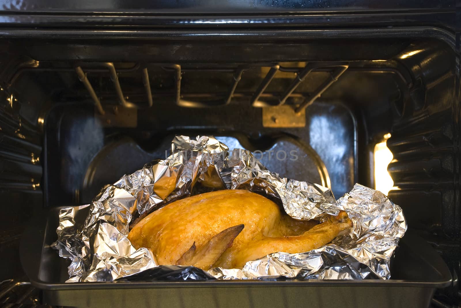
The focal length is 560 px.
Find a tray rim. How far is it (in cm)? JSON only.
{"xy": [217, 283], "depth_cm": 51.6}
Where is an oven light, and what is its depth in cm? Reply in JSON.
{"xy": [382, 166], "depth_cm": 75.5}
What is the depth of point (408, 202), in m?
0.690
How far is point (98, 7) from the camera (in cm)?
55.6
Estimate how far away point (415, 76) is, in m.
0.663
